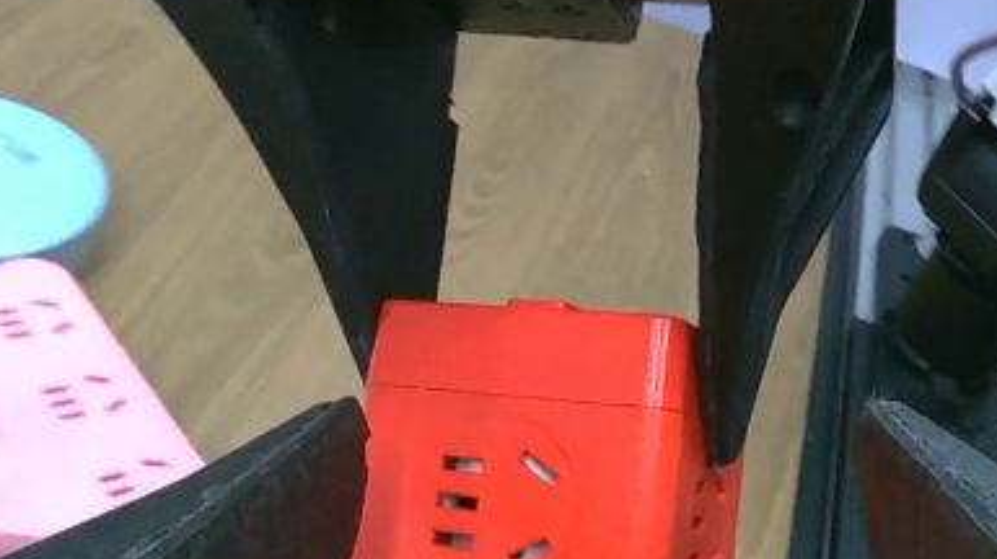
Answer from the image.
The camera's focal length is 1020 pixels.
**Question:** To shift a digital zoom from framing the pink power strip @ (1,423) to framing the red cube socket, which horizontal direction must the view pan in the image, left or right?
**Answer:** right

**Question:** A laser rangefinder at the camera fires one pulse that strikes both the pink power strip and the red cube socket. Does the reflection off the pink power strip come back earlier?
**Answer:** no

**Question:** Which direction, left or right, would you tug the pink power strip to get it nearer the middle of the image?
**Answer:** right

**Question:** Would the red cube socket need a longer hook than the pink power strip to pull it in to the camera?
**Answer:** no

